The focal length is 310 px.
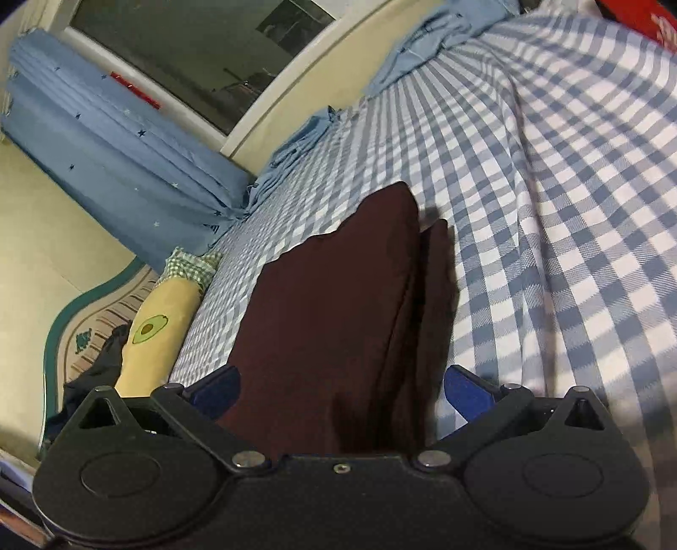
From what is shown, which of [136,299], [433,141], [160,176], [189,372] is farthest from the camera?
[136,299]

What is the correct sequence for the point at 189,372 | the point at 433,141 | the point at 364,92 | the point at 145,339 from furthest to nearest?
the point at 364,92 > the point at 145,339 > the point at 189,372 > the point at 433,141

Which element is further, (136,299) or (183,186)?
(136,299)

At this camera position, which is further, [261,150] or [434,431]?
[261,150]

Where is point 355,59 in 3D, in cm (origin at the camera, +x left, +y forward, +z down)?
(-4.5, 95.3, -87.3)

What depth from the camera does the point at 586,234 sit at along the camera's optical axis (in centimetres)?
15.3

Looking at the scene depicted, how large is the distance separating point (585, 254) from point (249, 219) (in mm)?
1251

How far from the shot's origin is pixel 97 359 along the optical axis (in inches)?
36.84

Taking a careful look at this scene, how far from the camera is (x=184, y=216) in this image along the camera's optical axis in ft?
4.927

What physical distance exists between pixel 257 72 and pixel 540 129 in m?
1.354

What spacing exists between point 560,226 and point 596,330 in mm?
81

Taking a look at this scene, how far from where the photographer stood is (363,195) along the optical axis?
1.499 ft

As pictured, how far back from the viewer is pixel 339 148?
30.20 inches

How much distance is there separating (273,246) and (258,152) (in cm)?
84.0

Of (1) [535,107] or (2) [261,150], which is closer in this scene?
(1) [535,107]

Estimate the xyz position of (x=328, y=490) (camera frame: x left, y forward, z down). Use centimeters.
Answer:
(0.3, 4.9, 3.6)

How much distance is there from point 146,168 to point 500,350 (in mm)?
1584

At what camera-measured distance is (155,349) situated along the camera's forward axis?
0.840 metres

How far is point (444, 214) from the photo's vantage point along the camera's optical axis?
0.282 m

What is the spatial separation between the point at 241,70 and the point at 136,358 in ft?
4.159

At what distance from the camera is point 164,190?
52.08 inches

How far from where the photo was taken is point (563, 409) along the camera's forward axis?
6.7 centimetres

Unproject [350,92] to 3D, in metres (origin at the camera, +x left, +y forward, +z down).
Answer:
(-0.027, 1.063, -0.782)
